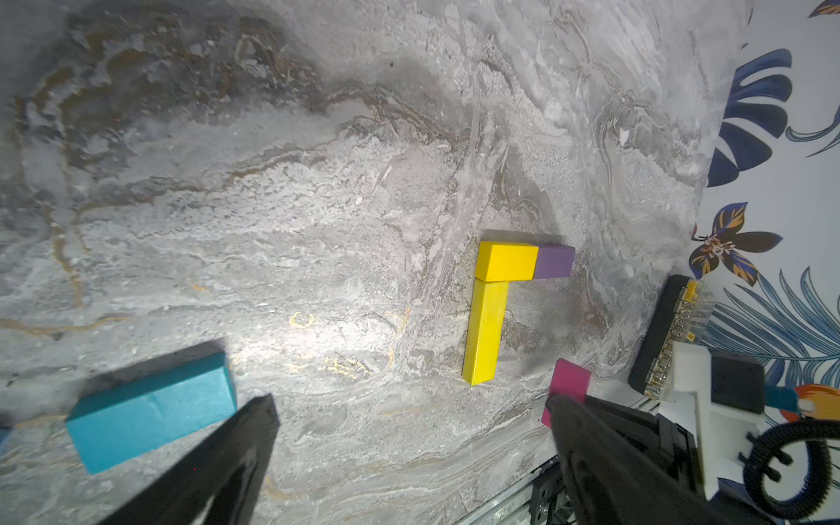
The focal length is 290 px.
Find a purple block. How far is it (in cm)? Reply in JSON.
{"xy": [555, 256], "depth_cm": 28.1}
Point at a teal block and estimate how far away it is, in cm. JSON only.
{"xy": [127, 420], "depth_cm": 13.5}
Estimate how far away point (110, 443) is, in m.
0.134
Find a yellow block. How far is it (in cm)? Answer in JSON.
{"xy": [488, 292], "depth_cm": 24.4}
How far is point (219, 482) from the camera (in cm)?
7.2
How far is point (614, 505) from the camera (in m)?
0.070
